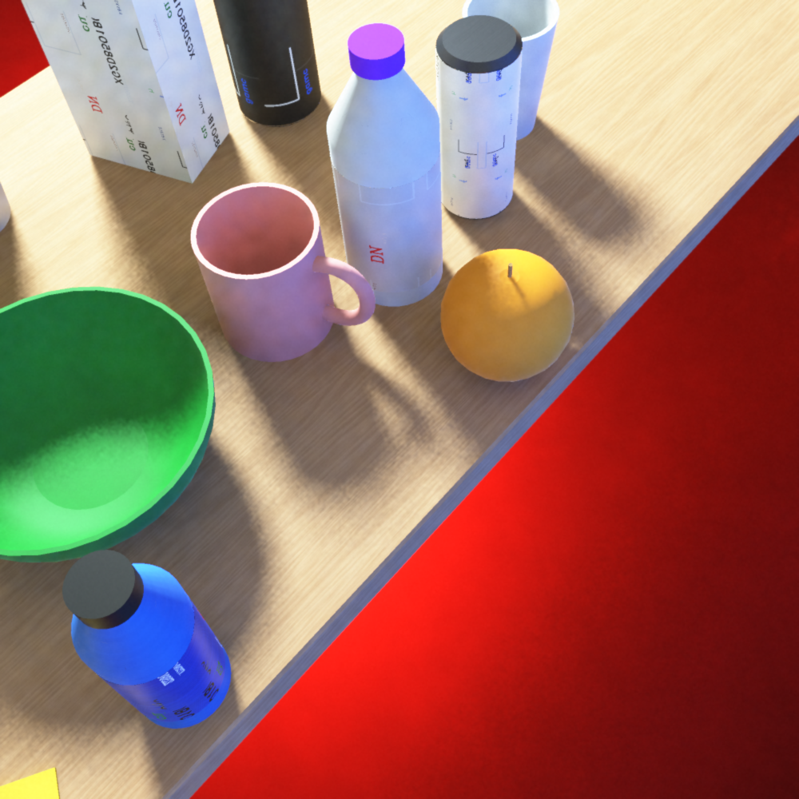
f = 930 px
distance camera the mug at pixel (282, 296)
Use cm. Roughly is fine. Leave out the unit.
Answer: 56
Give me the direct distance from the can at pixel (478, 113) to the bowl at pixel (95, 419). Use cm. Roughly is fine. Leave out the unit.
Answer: 31
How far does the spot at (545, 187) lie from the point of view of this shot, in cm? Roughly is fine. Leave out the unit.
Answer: 68
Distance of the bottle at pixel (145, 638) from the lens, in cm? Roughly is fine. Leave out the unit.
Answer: 40
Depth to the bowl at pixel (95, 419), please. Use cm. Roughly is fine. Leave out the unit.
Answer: 59
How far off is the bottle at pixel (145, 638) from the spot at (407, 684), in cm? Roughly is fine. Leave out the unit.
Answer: 83
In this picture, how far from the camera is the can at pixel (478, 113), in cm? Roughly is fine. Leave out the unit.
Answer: 58
